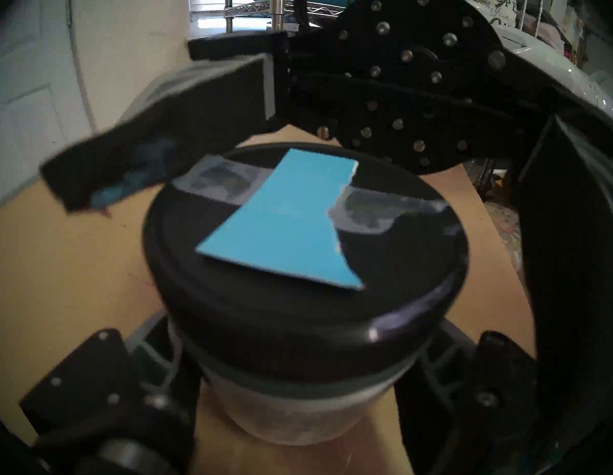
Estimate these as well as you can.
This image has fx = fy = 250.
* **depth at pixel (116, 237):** 16.7 cm
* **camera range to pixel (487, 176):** 145.0 cm
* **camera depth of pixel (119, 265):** 15.0 cm
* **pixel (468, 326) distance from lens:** 14.0 cm
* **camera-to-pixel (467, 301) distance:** 15.4 cm
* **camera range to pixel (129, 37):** 66.3 cm
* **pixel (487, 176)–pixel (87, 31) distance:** 208.2 cm
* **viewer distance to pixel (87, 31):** 57.3 cm
